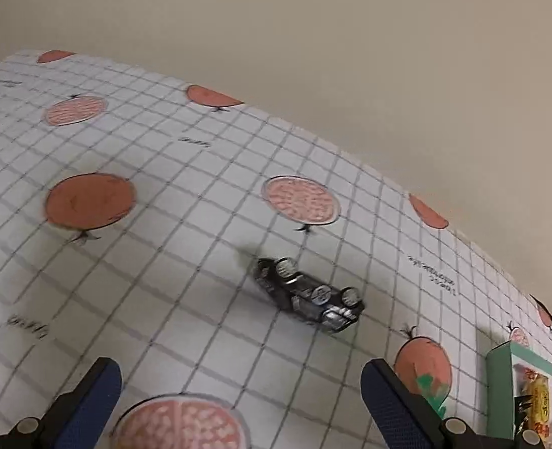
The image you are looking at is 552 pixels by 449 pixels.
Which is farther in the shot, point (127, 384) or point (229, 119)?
point (229, 119)

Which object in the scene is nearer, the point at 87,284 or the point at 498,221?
the point at 87,284

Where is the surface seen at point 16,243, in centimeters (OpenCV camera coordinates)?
(-17.5, 0.5, 15.7)

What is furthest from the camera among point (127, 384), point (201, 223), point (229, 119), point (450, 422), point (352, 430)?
point (229, 119)

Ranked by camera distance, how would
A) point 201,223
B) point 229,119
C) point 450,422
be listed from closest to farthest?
point 450,422
point 201,223
point 229,119

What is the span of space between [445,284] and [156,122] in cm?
33.1

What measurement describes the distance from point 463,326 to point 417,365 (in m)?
0.09

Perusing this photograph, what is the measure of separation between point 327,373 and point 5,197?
0.28 m

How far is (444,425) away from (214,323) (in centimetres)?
14.1

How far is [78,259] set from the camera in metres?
0.17

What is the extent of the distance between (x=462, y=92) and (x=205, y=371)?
396 mm

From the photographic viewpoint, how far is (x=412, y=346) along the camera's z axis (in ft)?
0.70

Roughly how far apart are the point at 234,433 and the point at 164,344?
64 mm

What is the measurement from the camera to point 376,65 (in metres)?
0.32

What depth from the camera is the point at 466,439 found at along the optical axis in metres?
0.06

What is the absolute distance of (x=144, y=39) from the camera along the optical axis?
0.35 metres

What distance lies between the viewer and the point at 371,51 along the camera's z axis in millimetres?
317

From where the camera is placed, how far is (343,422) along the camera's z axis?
15.9 centimetres

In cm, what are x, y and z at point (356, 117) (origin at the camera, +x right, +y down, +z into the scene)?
(9.6, -12.8, 34.4)

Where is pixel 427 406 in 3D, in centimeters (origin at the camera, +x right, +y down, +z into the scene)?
(4.8, 5.2, 7.4)

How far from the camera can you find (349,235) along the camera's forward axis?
266 millimetres

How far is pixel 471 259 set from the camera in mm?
326

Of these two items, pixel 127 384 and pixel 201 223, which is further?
pixel 201 223
